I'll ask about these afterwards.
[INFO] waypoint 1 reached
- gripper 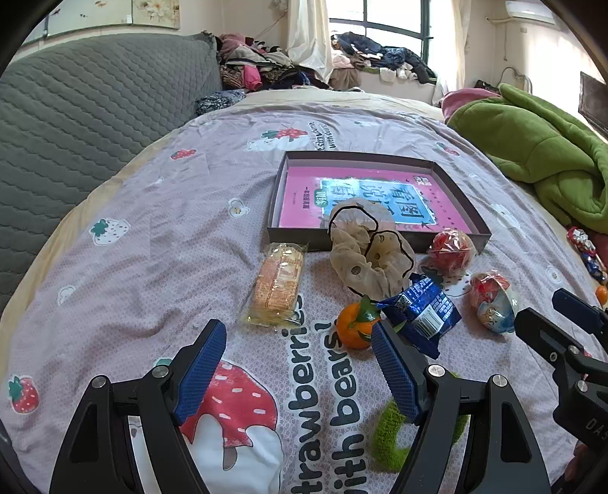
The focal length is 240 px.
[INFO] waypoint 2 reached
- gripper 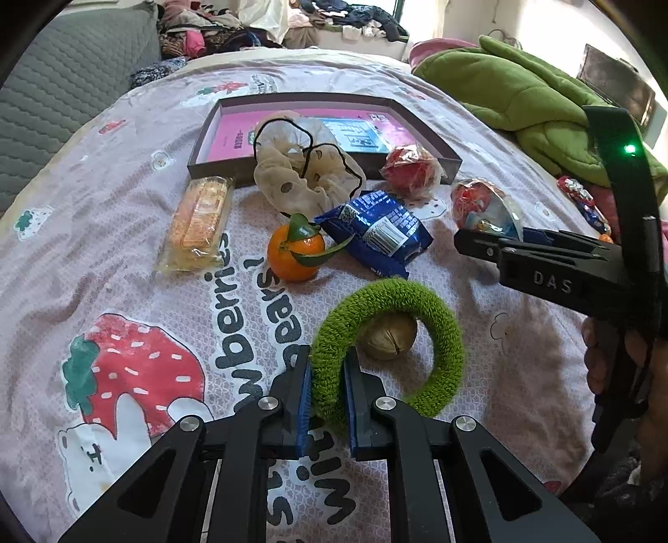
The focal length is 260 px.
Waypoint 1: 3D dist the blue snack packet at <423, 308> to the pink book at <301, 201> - 0.232 m
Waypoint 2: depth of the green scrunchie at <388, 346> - 0.116 m
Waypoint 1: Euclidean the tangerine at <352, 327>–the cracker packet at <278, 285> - 0.077 m
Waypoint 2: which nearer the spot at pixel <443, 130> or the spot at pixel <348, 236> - the spot at pixel <348, 236>
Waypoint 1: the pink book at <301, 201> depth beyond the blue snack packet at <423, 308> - 0.173 m
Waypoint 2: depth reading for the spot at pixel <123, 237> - 0.168 m
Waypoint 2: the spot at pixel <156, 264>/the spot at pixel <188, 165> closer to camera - the spot at pixel <156, 264>
